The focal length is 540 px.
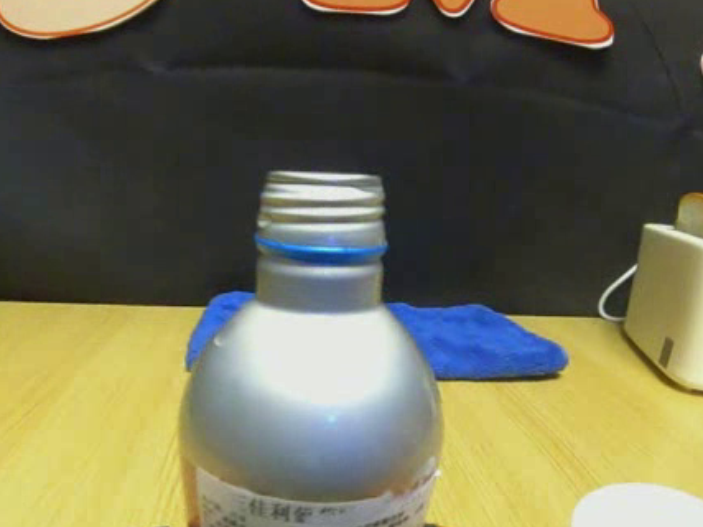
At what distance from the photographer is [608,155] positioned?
592 mm

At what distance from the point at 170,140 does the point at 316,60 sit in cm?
18.2

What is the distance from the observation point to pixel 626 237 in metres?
0.614

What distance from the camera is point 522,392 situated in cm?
41.1

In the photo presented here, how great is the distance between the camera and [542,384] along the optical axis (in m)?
0.432

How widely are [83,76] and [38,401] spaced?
0.398m

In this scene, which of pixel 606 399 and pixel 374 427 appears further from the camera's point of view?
pixel 606 399

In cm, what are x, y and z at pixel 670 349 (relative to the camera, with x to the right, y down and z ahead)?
(33.2, 8.9, 46.4)

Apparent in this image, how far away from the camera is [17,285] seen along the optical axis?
54.5 cm

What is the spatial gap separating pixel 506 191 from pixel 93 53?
496 mm

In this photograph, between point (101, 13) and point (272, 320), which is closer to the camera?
point (272, 320)

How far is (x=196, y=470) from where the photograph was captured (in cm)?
9.9

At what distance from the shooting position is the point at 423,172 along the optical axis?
1.860 ft

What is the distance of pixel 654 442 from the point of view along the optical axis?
32.9cm

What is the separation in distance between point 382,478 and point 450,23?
0.556 m

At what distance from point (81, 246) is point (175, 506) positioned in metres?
0.418

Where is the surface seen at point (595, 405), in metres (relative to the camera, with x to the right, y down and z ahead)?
(0.208, 0.128, 0.394)

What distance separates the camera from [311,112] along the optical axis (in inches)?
20.94

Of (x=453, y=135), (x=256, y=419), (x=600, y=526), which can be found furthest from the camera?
(x=453, y=135)

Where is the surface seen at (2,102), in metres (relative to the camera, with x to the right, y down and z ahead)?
(-0.391, -0.226, 0.487)

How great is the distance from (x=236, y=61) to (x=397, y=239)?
0.922 ft

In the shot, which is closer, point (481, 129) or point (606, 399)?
point (606, 399)

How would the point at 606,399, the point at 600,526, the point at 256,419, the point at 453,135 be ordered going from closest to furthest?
the point at 256,419
the point at 600,526
the point at 606,399
the point at 453,135
